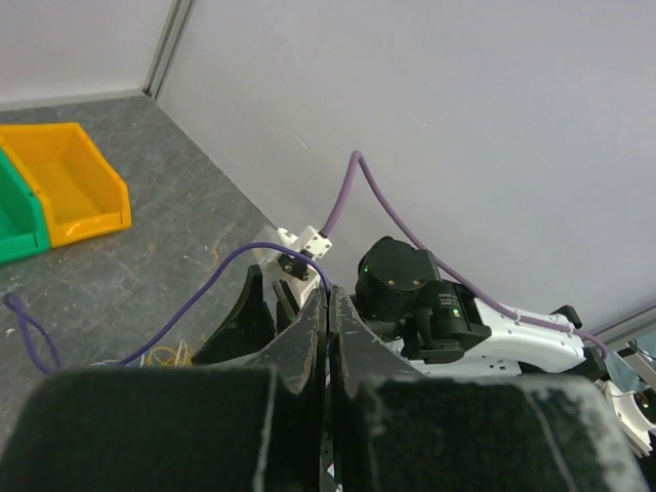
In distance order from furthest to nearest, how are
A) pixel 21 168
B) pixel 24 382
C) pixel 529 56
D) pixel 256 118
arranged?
pixel 256 118 > pixel 529 56 > pixel 21 168 > pixel 24 382

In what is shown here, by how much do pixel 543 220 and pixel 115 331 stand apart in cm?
69.4

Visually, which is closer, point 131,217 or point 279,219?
point 131,217

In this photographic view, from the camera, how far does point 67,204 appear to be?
2.060ft

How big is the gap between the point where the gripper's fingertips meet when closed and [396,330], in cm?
26.0

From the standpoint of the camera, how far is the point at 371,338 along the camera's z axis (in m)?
0.10

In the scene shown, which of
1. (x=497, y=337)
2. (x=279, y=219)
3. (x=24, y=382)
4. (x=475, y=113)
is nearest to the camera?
(x=497, y=337)

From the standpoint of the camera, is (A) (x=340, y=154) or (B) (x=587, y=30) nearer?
(B) (x=587, y=30)

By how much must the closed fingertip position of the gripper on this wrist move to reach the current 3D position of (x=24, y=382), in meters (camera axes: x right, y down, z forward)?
(-0.361, 0.140, 0.316)

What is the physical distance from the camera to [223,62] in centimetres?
83.4

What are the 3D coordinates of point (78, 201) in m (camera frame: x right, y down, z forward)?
(-0.413, -0.073, 0.642)

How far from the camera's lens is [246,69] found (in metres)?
0.82

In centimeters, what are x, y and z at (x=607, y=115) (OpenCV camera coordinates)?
(39.9, -19.3, 58.2)

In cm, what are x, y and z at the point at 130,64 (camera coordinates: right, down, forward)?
(-43.2, -38.7, 84.3)

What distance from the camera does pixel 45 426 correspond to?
31mm

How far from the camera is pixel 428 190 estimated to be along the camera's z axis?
2.461ft

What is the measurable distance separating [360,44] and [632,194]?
50.2 centimetres

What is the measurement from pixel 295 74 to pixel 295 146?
139mm

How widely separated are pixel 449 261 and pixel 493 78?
337 mm

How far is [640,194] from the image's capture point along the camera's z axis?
0.60 meters

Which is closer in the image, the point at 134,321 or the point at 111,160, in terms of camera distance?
the point at 134,321

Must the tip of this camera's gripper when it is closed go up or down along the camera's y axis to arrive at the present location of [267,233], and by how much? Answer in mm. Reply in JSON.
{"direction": "up", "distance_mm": 31}

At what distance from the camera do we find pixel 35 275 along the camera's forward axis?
0.54 m

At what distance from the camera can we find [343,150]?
795 mm

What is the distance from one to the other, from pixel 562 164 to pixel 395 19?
0.36m

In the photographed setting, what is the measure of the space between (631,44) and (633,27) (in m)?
0.02

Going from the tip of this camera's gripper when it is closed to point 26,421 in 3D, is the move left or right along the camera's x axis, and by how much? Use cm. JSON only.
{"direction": "left", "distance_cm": 2.2}
